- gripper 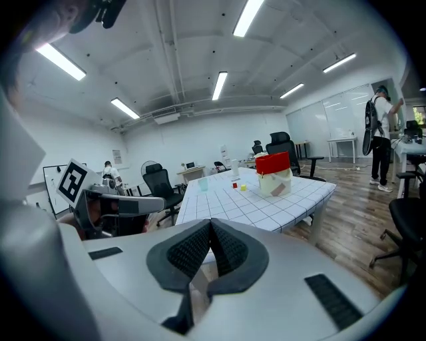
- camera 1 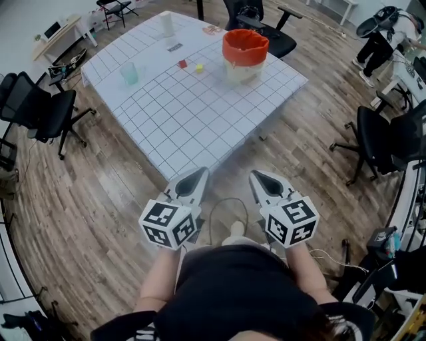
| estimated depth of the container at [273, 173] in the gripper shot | 17.2 in |
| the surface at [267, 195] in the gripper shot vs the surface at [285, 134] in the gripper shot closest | the surface at [267, 195] in the gripper shot |
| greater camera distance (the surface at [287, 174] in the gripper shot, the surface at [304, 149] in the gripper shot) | the surface at [304, 149] in the gripper shot |
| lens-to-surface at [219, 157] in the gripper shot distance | 170.0 in |
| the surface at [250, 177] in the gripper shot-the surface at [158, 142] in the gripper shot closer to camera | the surface at [250, 177] in the gripper shot |
